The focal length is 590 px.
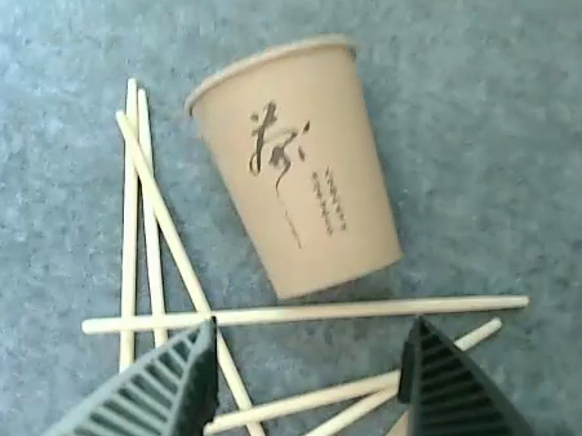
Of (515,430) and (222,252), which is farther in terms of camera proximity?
(222,252)

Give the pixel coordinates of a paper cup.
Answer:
(297, 174)

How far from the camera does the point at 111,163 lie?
226 millimetres

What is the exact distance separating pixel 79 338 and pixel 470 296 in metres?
0.154

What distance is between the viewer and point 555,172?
24.7cm

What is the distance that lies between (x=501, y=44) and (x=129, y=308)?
0.184m

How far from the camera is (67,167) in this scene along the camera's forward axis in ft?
0.733

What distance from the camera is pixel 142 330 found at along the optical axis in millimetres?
219

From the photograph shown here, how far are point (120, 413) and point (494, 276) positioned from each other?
0.602 ft

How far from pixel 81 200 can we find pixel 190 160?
44 millimetres

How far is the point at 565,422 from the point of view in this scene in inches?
9.38

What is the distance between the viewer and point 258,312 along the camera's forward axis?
224 mm

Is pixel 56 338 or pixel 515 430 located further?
pixel 56 338

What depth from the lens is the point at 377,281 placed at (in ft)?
0.767

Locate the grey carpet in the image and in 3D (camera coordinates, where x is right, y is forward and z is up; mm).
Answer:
(543, 85), at (104, 249, 55)

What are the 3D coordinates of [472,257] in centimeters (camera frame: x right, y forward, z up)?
(7.4, 24.1, -1.6)

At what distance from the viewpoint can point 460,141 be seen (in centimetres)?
24.3

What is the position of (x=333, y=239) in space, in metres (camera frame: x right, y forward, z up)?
(0.014, 0.188, -0.007)
